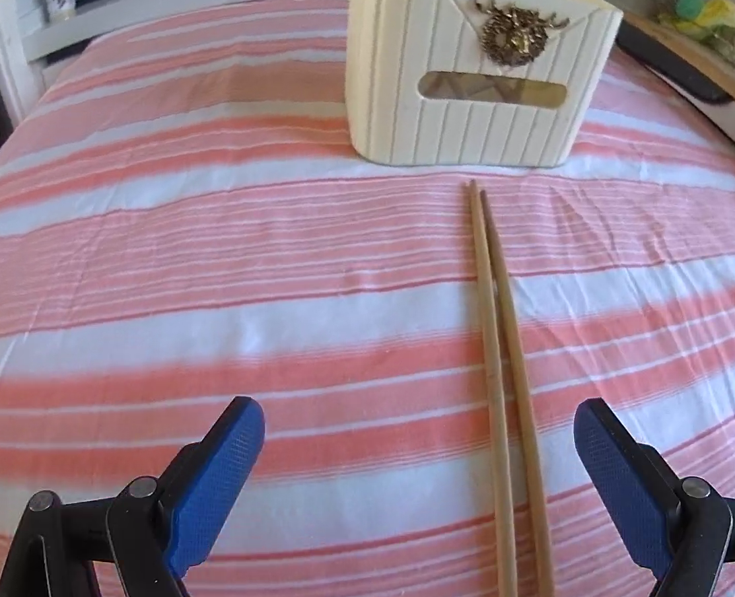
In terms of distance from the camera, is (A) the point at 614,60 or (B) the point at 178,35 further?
(A) the point at 614,60

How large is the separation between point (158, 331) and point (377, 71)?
17.3 cm

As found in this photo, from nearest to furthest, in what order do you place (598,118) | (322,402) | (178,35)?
(322,402)
(598,118)
(178,35)

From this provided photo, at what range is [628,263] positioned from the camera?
0.21 meters

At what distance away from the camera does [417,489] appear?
13.8 cm

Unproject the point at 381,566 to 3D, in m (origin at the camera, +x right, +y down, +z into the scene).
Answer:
(0.002, 0.094, 0.121)

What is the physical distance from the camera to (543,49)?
0.18 meters

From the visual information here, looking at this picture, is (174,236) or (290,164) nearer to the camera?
(174,236)

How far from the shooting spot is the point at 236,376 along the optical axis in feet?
0.53

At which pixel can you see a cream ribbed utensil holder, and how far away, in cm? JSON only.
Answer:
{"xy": [473, 70], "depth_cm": 19.5}

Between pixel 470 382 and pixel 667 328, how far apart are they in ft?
0.41

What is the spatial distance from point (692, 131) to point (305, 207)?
0.47 metres

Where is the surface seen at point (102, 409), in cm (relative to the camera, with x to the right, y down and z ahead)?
(-11.8, 4.9, 14.7)

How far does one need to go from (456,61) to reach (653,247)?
0.567ft

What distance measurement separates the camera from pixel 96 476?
0.427 feet

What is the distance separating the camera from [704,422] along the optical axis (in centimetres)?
14.7

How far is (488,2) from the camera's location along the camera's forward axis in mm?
160

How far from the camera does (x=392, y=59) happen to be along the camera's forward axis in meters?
0.19
